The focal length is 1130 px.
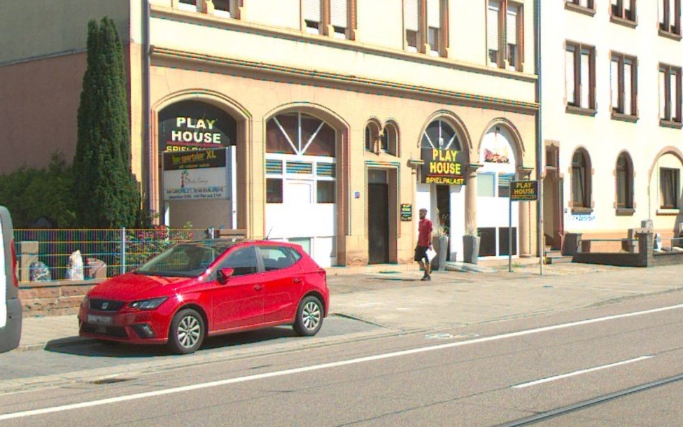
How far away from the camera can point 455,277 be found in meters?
30.3

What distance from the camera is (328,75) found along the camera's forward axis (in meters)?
28.8

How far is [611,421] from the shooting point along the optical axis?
29.4ft

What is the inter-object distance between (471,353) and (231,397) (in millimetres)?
4402

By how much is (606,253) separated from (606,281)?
33.8ft

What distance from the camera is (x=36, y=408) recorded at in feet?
37.7

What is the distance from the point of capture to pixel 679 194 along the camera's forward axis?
1743 inches

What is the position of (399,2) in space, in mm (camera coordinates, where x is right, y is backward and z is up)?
(1602, -31076, 5533)

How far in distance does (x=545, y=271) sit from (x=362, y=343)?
679 inches

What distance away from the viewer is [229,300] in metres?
16.2

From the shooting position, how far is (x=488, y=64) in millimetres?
34214

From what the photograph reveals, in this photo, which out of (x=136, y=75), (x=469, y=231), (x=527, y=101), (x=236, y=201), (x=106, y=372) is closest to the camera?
(x=106, y=372)

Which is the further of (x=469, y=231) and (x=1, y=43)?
(x=469, y=231)

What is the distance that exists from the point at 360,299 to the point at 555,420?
48.4 feet

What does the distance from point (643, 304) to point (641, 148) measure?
63.1 ft

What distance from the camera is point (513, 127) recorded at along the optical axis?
35.3m

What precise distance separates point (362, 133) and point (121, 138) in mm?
8021

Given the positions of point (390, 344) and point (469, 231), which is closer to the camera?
point (390, 344)

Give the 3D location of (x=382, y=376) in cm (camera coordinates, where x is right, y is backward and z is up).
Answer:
(47, -1273, -175)

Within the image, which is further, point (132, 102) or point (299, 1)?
point (299, 1)

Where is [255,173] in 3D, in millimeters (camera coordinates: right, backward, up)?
(-2018, -26953, 909)

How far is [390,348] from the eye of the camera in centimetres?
1654

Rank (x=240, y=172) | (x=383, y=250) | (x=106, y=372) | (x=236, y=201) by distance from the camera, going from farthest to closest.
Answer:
(x=383, y=250) → (x=240, y=172) → (x=236, y=201) → (x=106, y=372)
